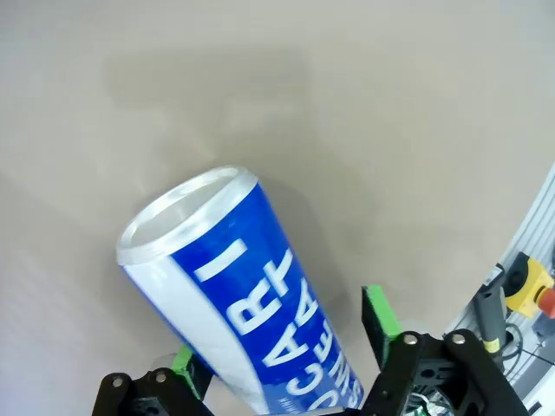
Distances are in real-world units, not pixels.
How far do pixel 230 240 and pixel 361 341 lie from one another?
0.454 ft

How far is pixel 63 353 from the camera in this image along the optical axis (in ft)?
0.47

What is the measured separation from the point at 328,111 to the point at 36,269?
0.526ft

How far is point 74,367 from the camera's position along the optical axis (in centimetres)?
14.7

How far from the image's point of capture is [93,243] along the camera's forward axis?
126 millimetres

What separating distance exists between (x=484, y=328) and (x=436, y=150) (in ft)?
1.15

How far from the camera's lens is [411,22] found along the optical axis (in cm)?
12.0

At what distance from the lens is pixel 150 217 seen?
0.10 metres

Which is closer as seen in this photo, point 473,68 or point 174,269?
point 174,269

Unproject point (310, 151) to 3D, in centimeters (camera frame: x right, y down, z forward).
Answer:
(1.1, -3.2, 13.3)

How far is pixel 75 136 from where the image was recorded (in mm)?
108

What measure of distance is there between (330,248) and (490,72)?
0.455ft

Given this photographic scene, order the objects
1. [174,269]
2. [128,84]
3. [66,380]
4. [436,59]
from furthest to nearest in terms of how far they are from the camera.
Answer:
[66,380] → [436,59] → [128,84] → [174,269]

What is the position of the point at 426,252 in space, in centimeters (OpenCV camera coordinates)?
(8.3, 1.6, 16.9)

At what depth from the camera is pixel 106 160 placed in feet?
0.38

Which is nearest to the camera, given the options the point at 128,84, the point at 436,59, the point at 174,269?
the point at 174,269

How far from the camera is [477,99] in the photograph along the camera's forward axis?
0.464 ft

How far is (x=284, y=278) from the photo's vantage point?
9.3 centimetres

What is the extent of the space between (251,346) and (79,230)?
0.10 m

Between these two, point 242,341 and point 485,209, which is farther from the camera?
point 485,209

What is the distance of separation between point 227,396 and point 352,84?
0.19 metres

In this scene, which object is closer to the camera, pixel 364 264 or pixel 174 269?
pixel 174 269

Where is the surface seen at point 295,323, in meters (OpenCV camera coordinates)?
(0.004, 0.032, 0.097)
